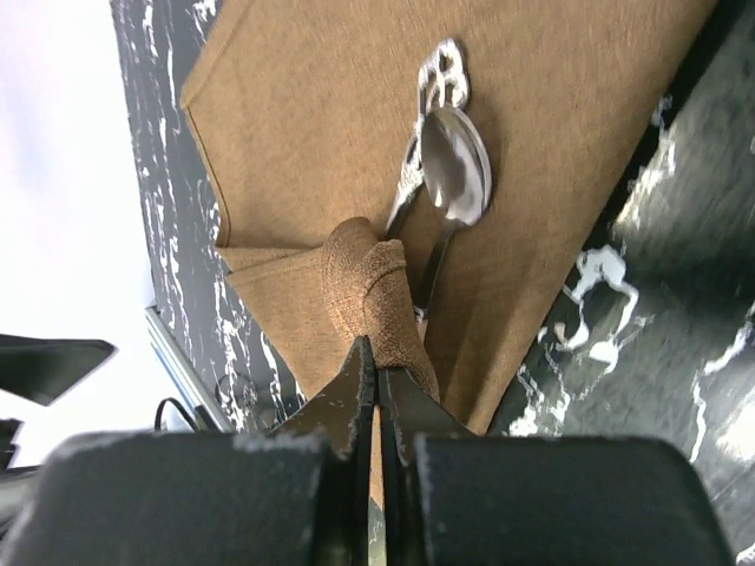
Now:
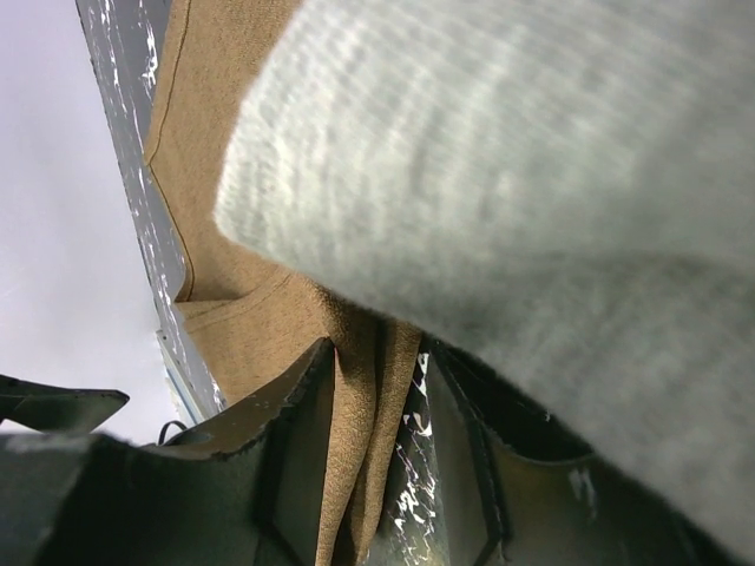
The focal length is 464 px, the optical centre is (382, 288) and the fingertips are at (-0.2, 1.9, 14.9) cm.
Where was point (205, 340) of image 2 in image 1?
[259, 293]
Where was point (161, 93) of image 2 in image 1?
[224, 20]
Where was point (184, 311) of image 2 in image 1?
[234, 259]
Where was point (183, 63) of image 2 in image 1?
out of view
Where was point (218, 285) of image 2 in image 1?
[268, 233]
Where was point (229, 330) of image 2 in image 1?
[289, 284]
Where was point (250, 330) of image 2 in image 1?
[318, 285]
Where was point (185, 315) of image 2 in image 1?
[236, 263]
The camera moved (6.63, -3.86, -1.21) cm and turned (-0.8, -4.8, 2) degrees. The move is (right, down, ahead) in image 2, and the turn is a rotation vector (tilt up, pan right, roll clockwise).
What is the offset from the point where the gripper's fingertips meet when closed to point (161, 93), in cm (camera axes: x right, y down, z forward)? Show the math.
In image 1: (224, 20)
Lens distortion: small
With the camera's turn undone = (224, 20) rotated by (0.8, 4.8, -2) degrees = (256, 23)
Shift in x = 256 - 161 = 95 px
Pixels from centre = 256 - 382 = -126 px
Depth = (focal length × move right - pixels from centre × move ahead) / shift = (464 × 6.63 - (-126) × (-1.21)) / 95 = (3076.32 - 152.46) / 95 = 2923.86 / 95 = 30.8 cm
Right of the camera ≈ -14.9 cm
Down from the camera ≈ -13.1 cm
Offset = (right, down, depth) - fingertips = (-14.9, -13.1, 30.8) - (-0.2, 1.9, 14.9) = (-14.7, -15.0, 15.9) cm
Between the fingers? no
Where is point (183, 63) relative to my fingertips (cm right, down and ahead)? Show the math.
In image 1: out of view, so can't triangulate
Depth ≈ 25.2 cm
Right of the camera ≈ -11.0 cm
Down from the camera ≈ -12.4 cm
Offset = (right, down, depth) - fingertips = (-11.0, -12.4, 25.2) - (-0.2, 1.9, 14.9) = (-10.8, -14.3, 10.3) cm
Between the fingers? no
